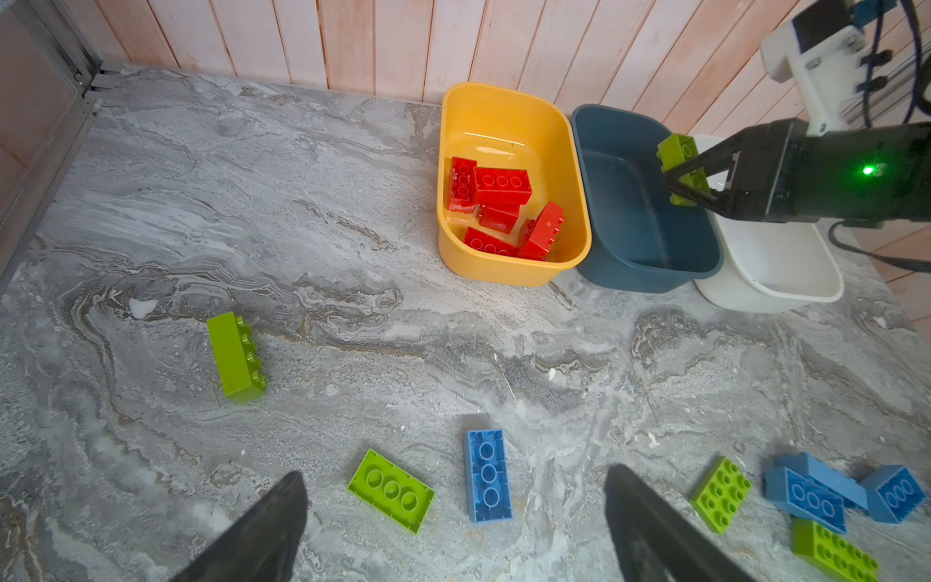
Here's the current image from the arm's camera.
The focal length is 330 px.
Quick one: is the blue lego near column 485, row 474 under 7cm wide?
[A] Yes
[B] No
[A]
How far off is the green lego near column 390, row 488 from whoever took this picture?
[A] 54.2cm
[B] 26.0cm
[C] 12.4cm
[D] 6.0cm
[B]
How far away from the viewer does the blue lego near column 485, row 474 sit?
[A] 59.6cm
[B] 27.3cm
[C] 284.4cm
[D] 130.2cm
[B]
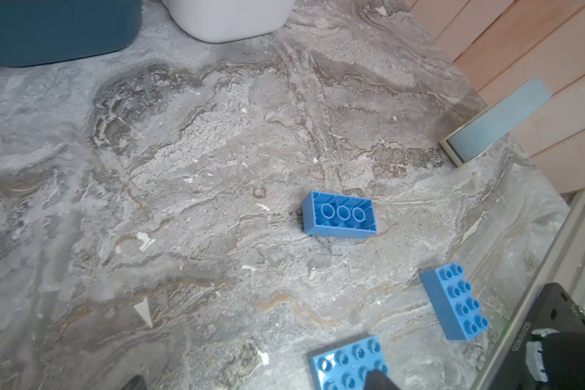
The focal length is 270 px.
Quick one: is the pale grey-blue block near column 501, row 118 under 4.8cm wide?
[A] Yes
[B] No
[A]
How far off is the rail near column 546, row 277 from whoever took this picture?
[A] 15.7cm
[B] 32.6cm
[B]
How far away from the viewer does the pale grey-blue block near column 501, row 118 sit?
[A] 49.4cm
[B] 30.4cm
[B]
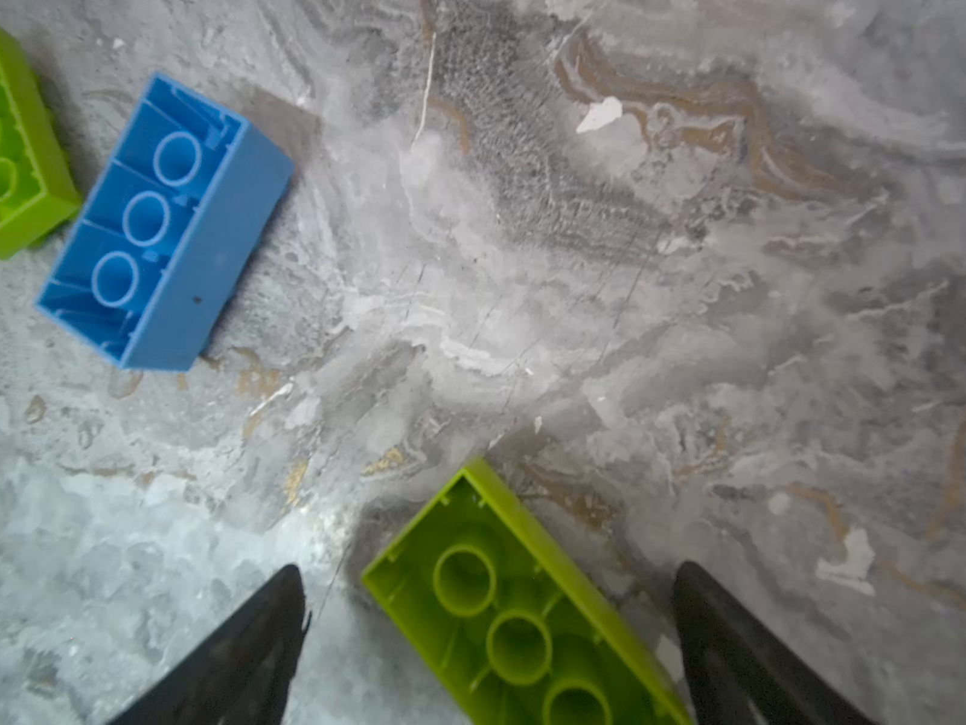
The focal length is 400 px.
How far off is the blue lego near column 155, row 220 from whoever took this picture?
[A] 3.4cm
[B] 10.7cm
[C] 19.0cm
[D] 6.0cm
[B]
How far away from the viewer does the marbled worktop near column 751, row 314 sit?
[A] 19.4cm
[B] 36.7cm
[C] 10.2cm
[C]
